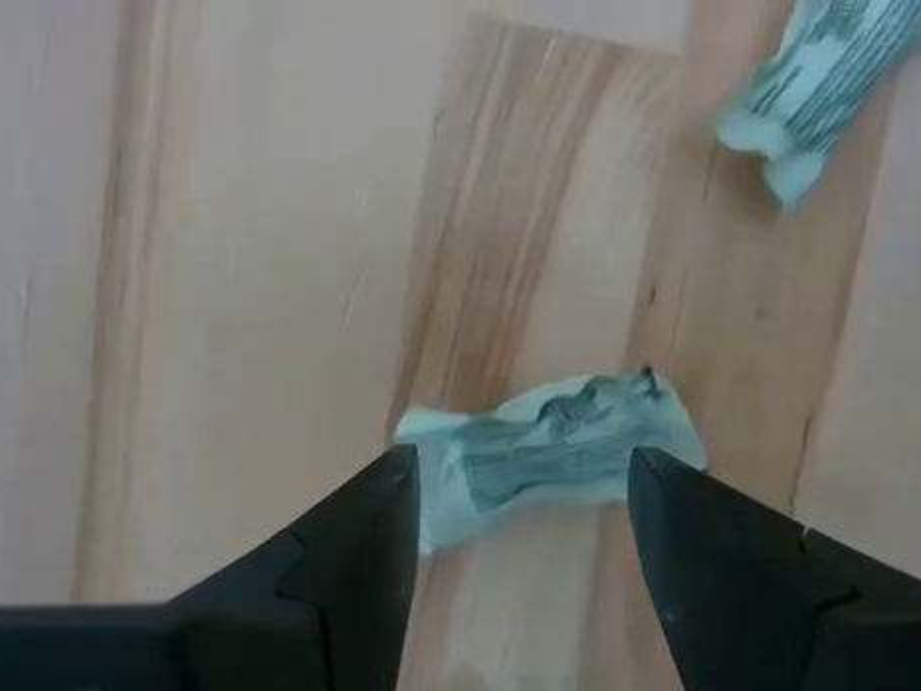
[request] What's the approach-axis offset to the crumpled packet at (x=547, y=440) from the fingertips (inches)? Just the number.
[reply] 0.3
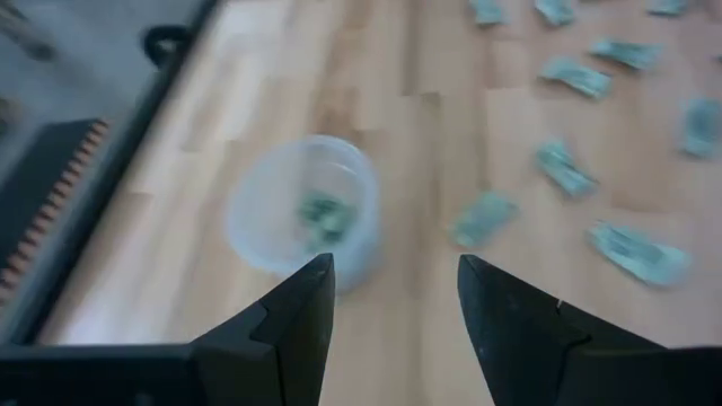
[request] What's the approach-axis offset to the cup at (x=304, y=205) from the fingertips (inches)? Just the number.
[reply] 7.6
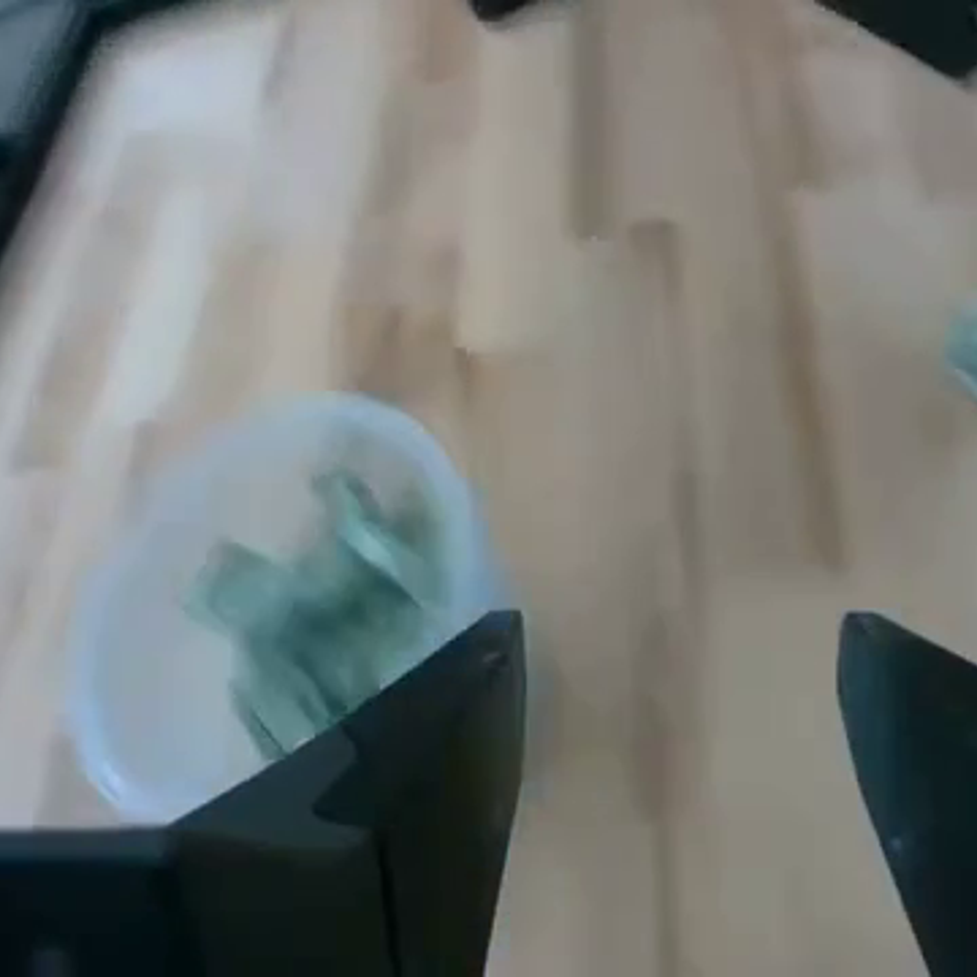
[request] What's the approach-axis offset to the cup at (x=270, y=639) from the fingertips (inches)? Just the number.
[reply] 3.6
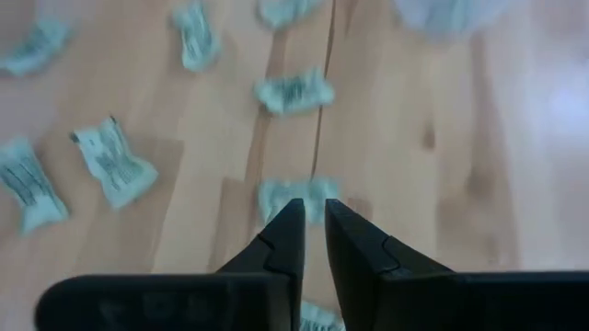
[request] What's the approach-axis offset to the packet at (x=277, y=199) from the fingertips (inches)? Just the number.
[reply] 3.1
